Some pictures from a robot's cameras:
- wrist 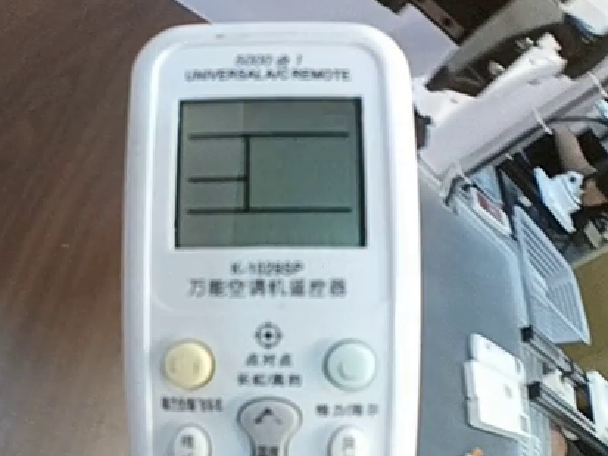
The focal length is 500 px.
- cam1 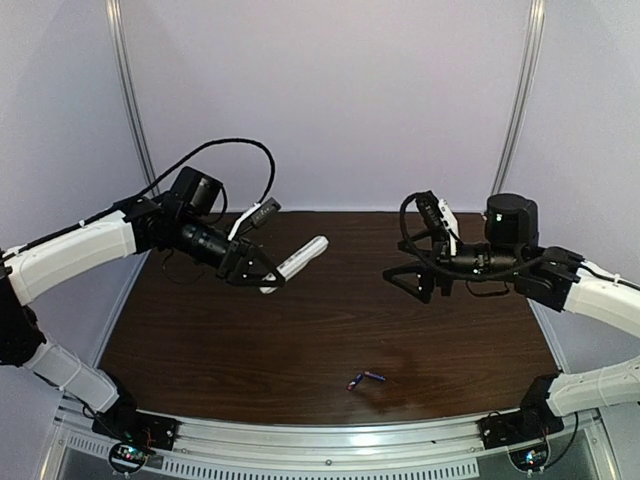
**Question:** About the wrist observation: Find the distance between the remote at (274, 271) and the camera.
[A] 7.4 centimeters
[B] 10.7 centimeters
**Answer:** [A]

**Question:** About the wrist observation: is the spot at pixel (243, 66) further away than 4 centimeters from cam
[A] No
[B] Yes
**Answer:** [B]

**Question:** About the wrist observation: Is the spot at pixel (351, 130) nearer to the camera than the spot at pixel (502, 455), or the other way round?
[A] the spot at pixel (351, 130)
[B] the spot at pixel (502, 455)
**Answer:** [A]

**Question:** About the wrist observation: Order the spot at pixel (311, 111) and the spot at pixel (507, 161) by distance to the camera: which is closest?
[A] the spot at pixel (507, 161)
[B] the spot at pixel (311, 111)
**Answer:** [B]

